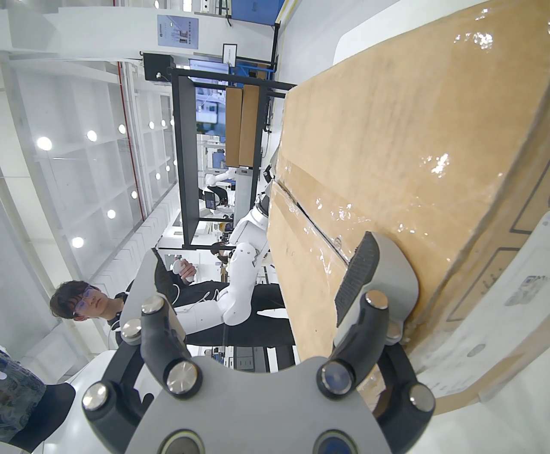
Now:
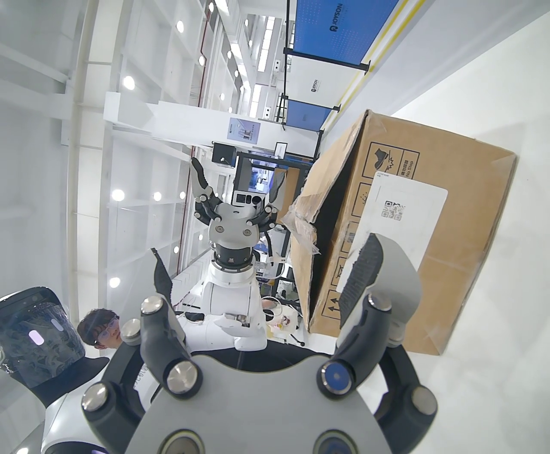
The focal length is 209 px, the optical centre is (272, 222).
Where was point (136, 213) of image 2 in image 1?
[74, 162]
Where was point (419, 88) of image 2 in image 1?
out of view
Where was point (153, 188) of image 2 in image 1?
[84, 127]
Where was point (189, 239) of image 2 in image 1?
[146, 180]
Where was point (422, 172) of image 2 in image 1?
out of view
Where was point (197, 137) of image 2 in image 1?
[120, 49]
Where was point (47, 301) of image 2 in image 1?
out of view
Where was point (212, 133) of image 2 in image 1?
[138, 41]
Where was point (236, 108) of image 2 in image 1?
[165, 2]
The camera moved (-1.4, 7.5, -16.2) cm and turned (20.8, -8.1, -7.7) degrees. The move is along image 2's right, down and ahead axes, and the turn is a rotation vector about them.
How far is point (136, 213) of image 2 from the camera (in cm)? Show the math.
Same point in image 1: (74, 162)
Lens distortion: too large to triangulate
Estimated depth: about 410.9 cm
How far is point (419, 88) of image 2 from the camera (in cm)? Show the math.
Same point in image 1: out of view, so can't triangulate
Estimated depth: about 145.6 cm
